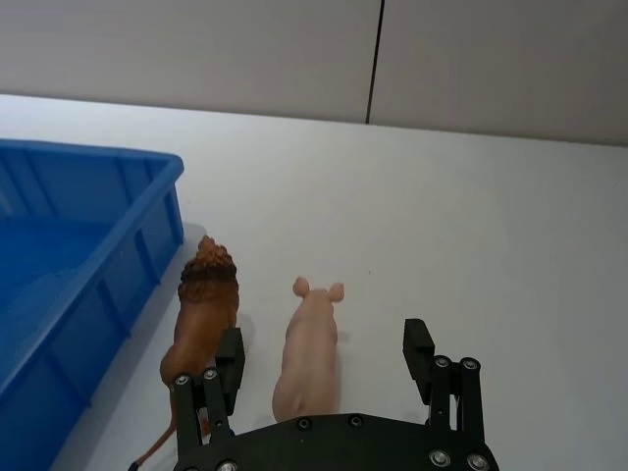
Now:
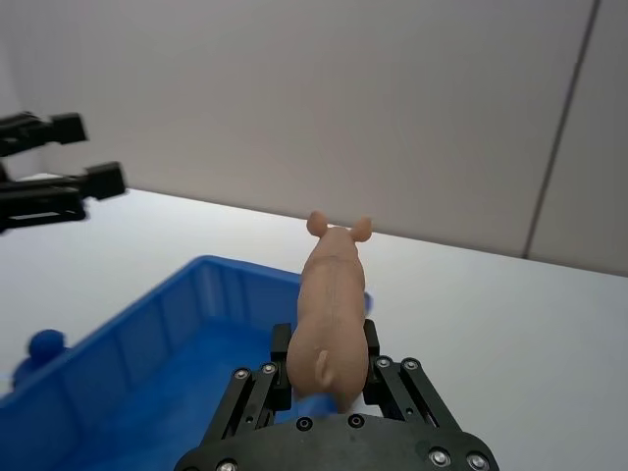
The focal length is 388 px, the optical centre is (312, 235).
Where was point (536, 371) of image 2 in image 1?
[364, 218]
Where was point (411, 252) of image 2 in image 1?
[254, 128]
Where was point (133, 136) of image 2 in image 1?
out of view
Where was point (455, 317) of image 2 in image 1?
[294, 182]
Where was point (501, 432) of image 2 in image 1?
[328, 273]
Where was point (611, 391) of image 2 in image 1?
[425, 224]
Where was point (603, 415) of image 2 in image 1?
[416, 244]
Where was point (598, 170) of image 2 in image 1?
[421, 22]
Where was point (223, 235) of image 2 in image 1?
[30, 131]
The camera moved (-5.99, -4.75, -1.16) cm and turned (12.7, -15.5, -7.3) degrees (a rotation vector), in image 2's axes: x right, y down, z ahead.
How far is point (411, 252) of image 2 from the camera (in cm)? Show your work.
Same point in image 1: (254, 128)
Lens distortion: small
Without the rotation = (254, 128) rotated by (-12.7, 15.5, 7.3) degrees = (368, 217)
Parallax in x = 368 − 411 = -43 px
Pixels from centre = 368 − 312 = 56 px
Depth = (focal length × move right − pixels from centre × move ahead) ÷ parallax = (388 × (-5.99) − 56 × (-1.16)) ÷ (-43) = (-2324.12 − (-64.96)) ÷ (-43) = -2259.16 ÷ (-43) = 52.5 cm
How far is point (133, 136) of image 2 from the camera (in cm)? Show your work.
Same point in image 1: out of view, so can't triangulate
Estimated depth ≈ 69.2 cm
